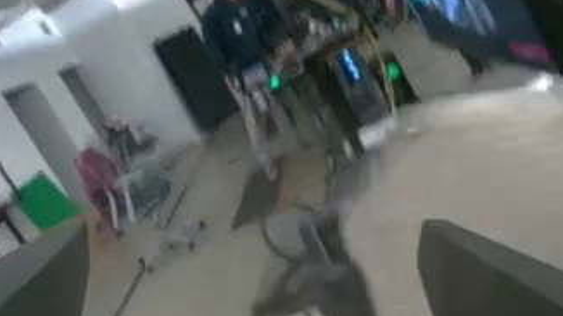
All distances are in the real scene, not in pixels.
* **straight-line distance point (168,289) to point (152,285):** 28 centimeters
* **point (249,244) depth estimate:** 394 centimeters
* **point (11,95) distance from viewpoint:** 535 centimeters
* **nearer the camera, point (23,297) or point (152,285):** point (23,297)
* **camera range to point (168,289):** 396 centimeters
